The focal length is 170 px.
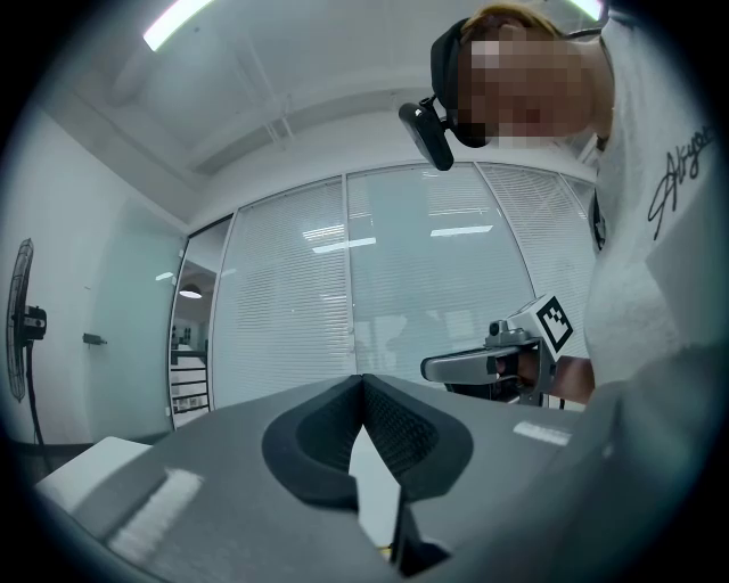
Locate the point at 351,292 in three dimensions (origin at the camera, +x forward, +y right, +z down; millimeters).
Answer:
(958, -79, 11)

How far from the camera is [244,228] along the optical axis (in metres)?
1.281

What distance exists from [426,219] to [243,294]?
135.8cm

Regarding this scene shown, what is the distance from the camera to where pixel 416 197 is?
42.78 inches

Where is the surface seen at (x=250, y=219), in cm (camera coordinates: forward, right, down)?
(130.4, -102.8, -63.3)

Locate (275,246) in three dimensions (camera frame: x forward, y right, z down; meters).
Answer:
(1.153, -0.659, -0.319)

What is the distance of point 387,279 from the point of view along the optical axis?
37.44 inches

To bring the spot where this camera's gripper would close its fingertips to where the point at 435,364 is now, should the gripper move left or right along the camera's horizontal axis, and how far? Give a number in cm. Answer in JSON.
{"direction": "right", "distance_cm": 6.8}

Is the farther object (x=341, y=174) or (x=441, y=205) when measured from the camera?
(x=341, y=174)

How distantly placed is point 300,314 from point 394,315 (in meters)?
0.543

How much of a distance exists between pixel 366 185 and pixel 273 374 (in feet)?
4.707

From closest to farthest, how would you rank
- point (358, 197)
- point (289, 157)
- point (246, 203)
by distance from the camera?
point (358, 197), point (246, 203), point (289, 157)

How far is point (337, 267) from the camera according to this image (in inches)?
40.09

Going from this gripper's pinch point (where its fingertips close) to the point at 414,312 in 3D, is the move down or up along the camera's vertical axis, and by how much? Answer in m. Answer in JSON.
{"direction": "down", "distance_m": 0.065}

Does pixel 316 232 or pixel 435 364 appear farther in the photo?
pixel 316 232

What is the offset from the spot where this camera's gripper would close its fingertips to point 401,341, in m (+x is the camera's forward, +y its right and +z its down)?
(0.740, 0.176, 0.208)

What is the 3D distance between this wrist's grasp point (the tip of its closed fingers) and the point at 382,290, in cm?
83.3

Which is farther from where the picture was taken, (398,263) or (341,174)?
(341,174)

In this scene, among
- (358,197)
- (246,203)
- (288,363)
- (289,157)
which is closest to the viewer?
(288,363)

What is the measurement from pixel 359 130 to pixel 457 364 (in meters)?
2.200

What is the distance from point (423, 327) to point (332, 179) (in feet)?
4.248

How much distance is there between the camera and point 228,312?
3.482 feet

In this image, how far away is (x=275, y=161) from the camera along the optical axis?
1.499m

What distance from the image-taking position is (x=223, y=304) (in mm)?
1088

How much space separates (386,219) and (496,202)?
830mm

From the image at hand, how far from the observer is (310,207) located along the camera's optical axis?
3.962ft

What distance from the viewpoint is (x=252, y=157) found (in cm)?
165.5
